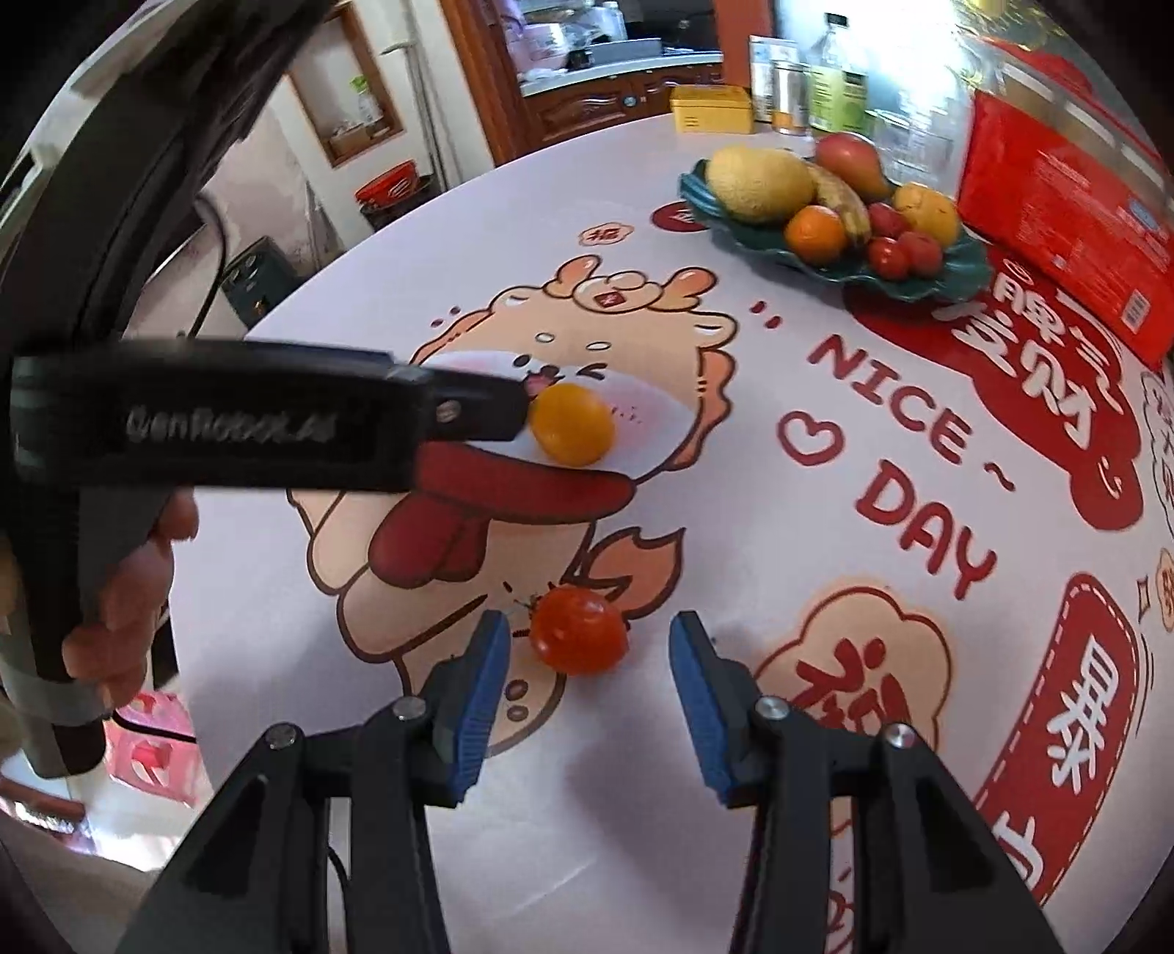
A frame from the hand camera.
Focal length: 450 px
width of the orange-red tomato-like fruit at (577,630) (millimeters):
29
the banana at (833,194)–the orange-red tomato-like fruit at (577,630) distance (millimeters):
310
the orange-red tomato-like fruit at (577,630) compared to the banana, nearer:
orange-red tomato-like fruit
